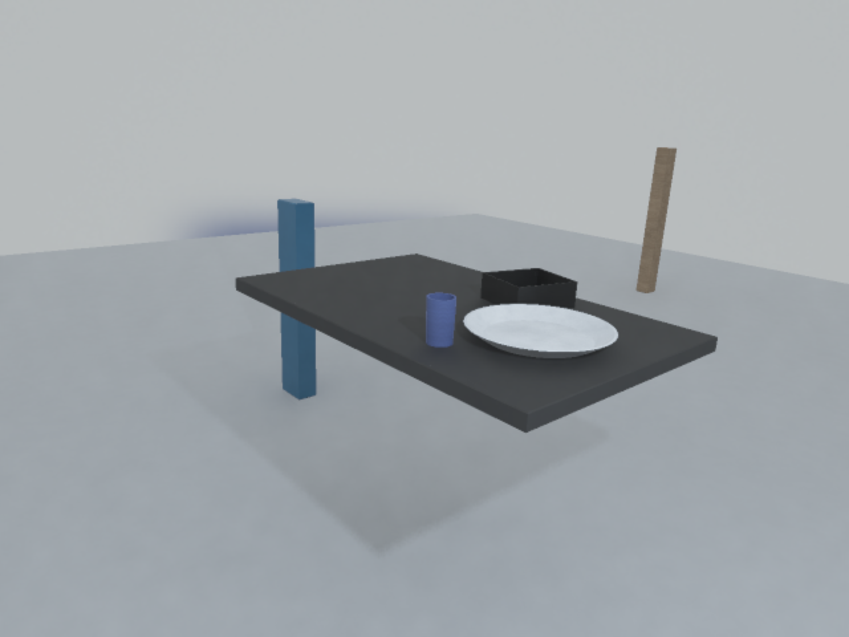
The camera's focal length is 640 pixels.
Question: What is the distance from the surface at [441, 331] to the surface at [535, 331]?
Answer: 7.7 inches.

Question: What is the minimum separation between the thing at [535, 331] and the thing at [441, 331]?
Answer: 0.9 inches.

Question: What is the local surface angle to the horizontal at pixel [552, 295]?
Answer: 90°.

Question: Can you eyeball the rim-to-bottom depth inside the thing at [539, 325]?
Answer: 0.8 inches.

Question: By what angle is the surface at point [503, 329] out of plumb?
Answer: 90°.

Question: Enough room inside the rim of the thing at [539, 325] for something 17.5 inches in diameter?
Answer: No.

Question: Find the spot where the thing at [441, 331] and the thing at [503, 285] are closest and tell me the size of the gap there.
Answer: 8.2 inches.

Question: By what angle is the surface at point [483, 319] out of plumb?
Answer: 57°.

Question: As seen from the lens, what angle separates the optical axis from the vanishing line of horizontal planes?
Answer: 17°.

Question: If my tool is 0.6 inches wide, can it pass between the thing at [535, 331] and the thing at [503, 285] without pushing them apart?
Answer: No.

